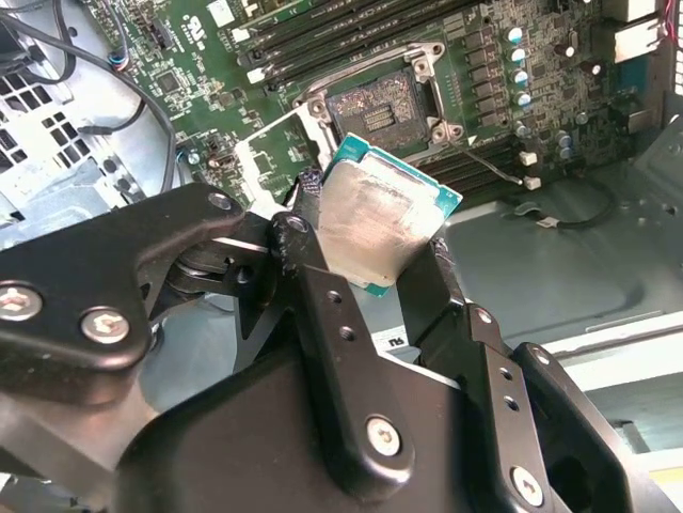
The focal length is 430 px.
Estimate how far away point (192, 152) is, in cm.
30.3
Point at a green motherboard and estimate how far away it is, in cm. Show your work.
Location: (496, 79)
Opposite edges: (159, 101), (633, 101)
Span in the image = 633 - 159 = 474 px
Actual span: about 31.0 cm
Depth = focal length * actual span / span in the image = 430 * 31.0 / 474 = 28.1 cm
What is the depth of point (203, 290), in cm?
10.1
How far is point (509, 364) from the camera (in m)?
0.098
